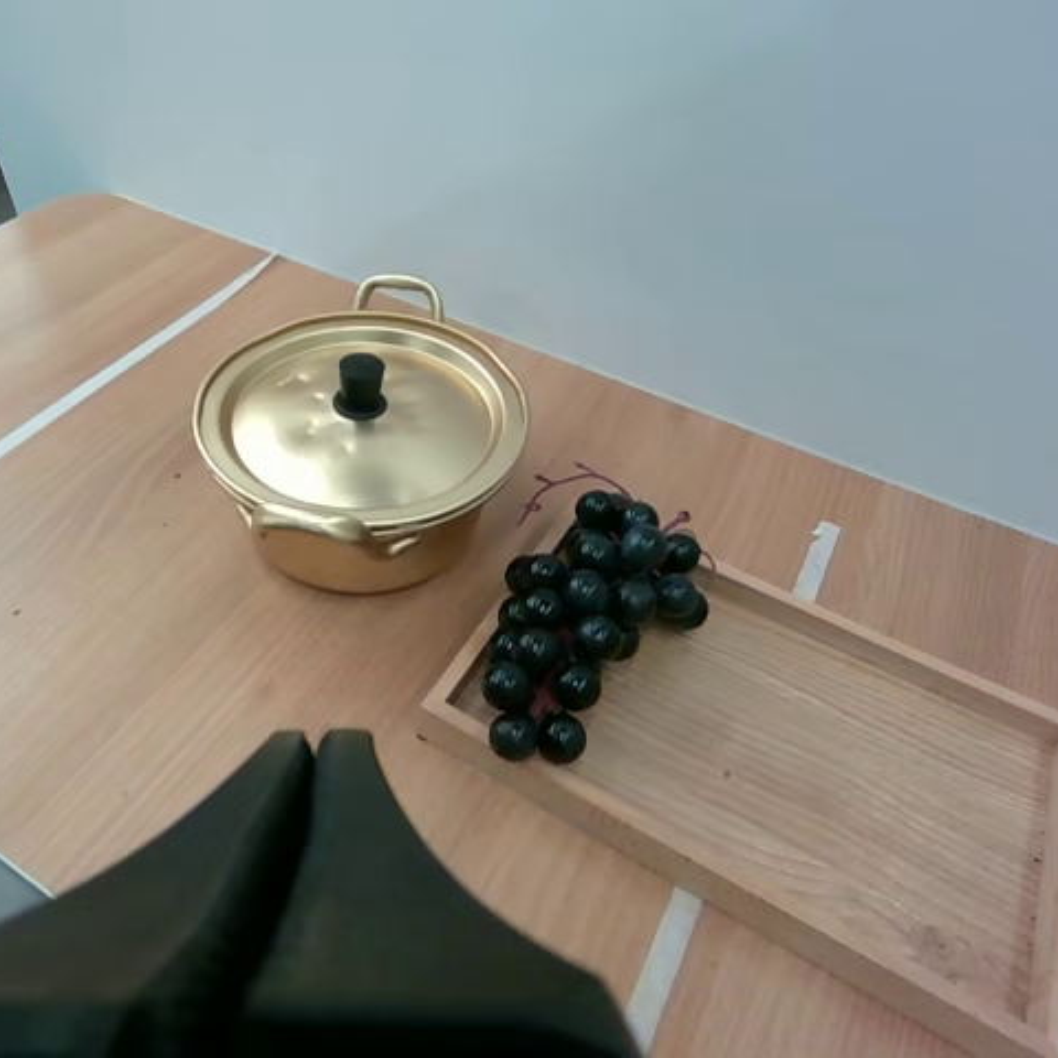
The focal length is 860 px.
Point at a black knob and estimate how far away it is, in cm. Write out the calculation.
Pixel: (360, 386)
Edges: (360, 353), (360, 419)
Size in the image = 419 - 353 = 66 px
Physical size ≈ 3.2 cm
Distance from the camera = focal length · physical size / size in the image = 860 · 3.2 / 66 = 41.7 cm
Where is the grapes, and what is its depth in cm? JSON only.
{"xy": [587, 607], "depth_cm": 37.2}
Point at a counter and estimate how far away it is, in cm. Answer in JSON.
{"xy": [38, 598], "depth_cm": 43.7}
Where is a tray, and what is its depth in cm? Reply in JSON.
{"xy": [851, 752], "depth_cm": 38.3}
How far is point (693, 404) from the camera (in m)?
0.565
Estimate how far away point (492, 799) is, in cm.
37.1
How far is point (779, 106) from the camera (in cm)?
42.8
